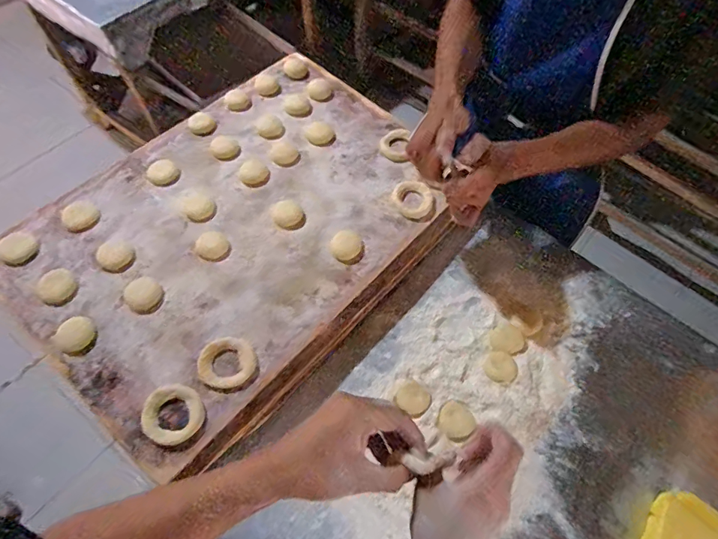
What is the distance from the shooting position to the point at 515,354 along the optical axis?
1.972 ft

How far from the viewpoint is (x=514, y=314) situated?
2.107ft

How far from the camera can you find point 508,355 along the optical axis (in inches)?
23.72

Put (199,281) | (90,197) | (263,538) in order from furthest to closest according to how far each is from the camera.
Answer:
(90,197), (199,281), (263,538)

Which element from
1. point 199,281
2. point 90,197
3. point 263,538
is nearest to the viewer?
point 263,538

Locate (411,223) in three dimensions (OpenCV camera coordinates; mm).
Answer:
(79, -69, 653)

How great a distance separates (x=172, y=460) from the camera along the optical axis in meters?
0.50

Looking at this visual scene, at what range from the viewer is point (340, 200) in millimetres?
672

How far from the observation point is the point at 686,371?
607 mm

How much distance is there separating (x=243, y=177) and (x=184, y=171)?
9.0cm

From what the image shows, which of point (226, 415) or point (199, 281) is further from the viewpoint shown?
point (199, 281)

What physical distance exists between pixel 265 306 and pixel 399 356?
19.6 centimetres

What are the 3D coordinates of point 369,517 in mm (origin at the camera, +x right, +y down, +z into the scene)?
(13, 292, 520)

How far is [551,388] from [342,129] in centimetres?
51.5

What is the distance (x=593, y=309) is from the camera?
65.5cm

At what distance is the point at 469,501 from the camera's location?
1.173ft

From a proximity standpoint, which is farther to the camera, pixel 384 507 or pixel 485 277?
pixel 485 277

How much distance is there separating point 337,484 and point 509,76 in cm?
60.9

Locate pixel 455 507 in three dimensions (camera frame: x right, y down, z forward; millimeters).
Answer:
(80, 196, 359)

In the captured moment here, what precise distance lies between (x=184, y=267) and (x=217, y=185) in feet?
0.48

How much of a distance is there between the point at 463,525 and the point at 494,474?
47 mm

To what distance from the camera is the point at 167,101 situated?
190.3 centimetres

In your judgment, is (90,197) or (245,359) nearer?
(245,359)
